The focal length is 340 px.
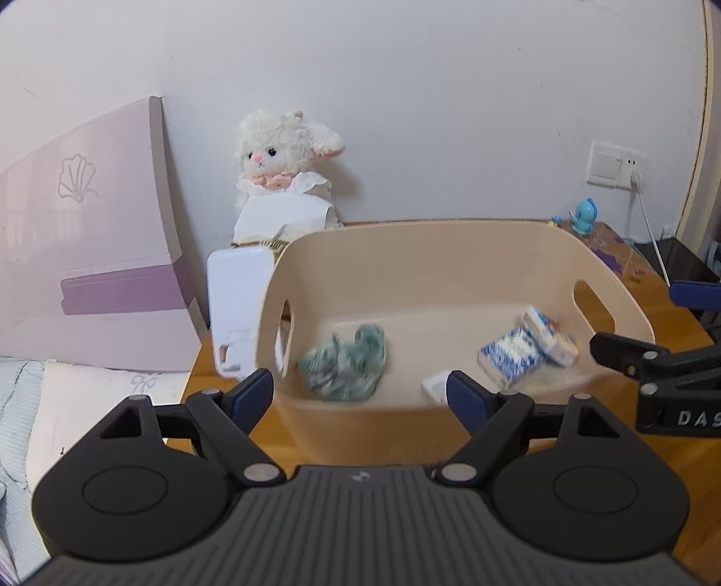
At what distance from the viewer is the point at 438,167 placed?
545 millimetres

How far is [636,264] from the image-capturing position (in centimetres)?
46.7

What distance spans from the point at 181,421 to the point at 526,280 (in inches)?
14.71

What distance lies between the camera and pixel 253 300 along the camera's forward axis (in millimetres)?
295

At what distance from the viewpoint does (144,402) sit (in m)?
0.083

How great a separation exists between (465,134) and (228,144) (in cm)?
40.2

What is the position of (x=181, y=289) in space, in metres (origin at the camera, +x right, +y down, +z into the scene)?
(-0.327, -0.008, 0.548)

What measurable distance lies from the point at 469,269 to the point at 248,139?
332mm

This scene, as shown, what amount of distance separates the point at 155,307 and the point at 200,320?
98 mm

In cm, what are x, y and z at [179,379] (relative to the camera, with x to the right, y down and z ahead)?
(-39.4, 18.5, 63.5)

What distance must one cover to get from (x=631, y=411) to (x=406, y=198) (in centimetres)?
48.6

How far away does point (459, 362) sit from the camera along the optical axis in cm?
33.4

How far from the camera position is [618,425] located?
6.6 centimetres

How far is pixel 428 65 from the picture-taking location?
0.435 meters

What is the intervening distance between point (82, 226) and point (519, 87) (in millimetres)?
840

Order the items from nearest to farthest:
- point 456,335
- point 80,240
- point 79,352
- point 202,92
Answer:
point 456,335
point 202,92
point 80,240
point 79,352

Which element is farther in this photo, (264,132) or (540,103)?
(540,103)

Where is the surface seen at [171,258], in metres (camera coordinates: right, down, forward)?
(-0.331, -0.062, 0.517)

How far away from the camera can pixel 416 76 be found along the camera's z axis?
448 millimetres

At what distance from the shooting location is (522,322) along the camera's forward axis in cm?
36.4

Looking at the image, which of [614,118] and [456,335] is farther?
[614,118]

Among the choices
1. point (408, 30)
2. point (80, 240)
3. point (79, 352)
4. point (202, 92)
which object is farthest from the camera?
point (79, 352)
